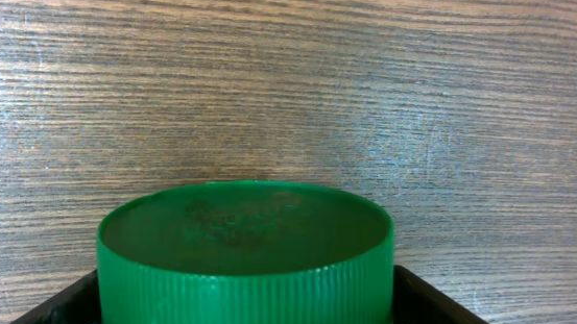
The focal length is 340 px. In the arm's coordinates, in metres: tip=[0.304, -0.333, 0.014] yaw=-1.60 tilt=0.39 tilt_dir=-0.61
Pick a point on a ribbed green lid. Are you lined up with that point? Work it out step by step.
Ribbed green lid: pixel (253, 294)
Going straight down, the gripper lands at: (234, 253)
Error right in the picture ≈ -0.007 m (measured parallel to the ground, though from here the point appears right of the landing spot)
Error up in the picture ≈ 0.017 m (measured parallel to the ground, though from here the point appears below the landing spot)
Picture right, in the arm's axes = (cos(yaw), sin(yaw)) = (cos(-1.60), sin(-1.60)) = (-0.029, -1.000)
Picture up, in the arm's axes = (-sin(yaw), cos(yaw)) = (1.000, -0.029)
Move = error right · picture right + error up · picture up = -0.007 · (-0.029, -1.000) + 0.017 · (1.000, -0.029) = (0.017, 0.007) m
Goal = tip + move = (0.304, -0.333) + (0.017, 0.007) = (0.321, -0.326) m
Length of the move = √(0.017² + 0.007²) = 0.018 m
Lined up (within 0.02 m)? 0.018 < 0.02, so yes
